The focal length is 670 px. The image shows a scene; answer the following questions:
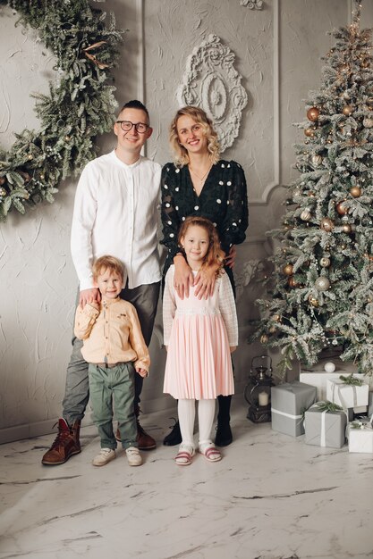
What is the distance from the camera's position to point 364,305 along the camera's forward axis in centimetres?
339

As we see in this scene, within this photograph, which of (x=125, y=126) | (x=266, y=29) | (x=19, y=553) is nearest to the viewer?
(x=19, y=553)

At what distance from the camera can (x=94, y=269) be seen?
3.00 m

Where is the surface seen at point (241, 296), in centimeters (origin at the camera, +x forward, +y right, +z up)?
(407, 34, -11)

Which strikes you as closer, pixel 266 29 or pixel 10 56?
pixel 10 56

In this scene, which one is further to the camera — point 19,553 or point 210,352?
point 210,352

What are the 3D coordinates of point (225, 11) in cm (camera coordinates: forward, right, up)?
(391, 23, 157)

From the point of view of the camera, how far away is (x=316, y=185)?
338 centimetres

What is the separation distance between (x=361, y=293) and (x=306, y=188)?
63 cm

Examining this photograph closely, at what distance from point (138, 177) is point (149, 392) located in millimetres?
1285

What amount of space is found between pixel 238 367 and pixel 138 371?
3.94 feet

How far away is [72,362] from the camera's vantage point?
3154 mm

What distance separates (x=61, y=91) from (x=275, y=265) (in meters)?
1.51

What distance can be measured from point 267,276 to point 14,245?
5.08 feet

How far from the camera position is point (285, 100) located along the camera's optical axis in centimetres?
423

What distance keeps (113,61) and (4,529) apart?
2213 millimetres

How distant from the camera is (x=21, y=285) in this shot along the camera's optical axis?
331cm

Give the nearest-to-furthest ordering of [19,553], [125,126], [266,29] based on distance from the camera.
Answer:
[19,553] < [125,126] < [266,29]

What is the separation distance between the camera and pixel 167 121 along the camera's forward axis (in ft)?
12.1

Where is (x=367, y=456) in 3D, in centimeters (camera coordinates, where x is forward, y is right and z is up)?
(308, 83, -81)

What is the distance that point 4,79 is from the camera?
3129 mm

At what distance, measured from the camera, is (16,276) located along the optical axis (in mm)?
3283

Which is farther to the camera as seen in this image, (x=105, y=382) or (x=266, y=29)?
(x=266, y=29)
